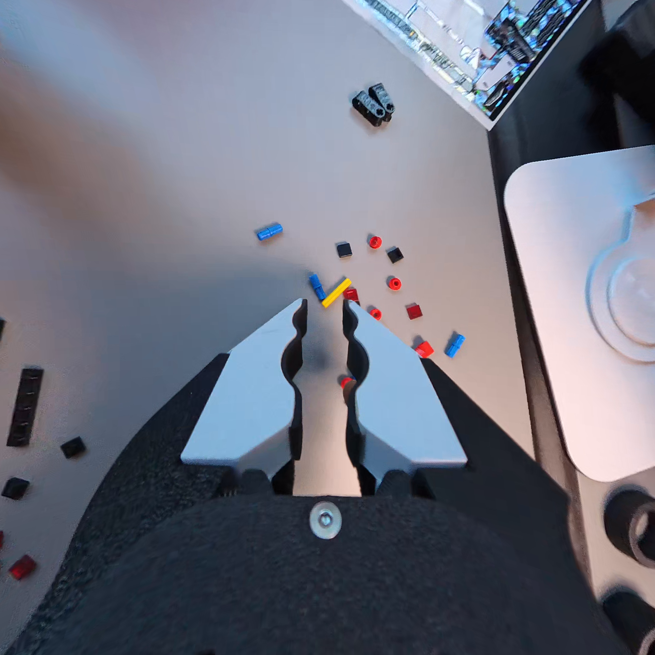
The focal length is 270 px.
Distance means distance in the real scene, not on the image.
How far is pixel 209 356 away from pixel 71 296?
82mm

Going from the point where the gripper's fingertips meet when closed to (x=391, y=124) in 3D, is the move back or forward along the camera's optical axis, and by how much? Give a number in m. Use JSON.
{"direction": "forward", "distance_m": 0.036}

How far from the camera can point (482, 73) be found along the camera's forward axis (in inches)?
7.87

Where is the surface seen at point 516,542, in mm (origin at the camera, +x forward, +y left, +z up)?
(50, -34, -39)

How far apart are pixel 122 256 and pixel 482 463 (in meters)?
0.196

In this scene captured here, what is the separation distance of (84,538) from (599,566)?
0.291 m

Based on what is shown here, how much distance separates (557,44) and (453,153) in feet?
0.434

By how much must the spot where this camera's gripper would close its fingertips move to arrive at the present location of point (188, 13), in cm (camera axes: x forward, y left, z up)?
(2.2, 8.9, 18.6)

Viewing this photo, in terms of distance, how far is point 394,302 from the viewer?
0.180 metres

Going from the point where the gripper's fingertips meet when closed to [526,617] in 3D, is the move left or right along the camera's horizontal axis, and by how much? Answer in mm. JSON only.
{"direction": "right", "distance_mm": 28}

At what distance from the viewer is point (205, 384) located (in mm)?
83

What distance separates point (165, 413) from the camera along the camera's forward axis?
7.4 cm

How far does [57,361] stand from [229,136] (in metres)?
0.165

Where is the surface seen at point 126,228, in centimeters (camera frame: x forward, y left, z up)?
(16.1, 11.8, 5.8)

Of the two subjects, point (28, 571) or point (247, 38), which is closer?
point (28, 571)

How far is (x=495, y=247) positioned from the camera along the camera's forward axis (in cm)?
19.2

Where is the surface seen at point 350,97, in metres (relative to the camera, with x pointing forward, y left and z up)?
(0.186, -0.016, 0.156)

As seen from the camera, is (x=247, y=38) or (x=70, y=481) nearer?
(x=70, y=481)

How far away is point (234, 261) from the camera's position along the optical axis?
168 mm

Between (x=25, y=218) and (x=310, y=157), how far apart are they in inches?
6.59

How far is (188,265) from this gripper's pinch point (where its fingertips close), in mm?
87

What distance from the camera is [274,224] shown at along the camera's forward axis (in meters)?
0.173

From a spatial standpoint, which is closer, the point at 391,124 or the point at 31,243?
the point at 31,243

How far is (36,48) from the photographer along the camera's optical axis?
0.528 feet

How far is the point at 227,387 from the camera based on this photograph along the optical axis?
82 mm
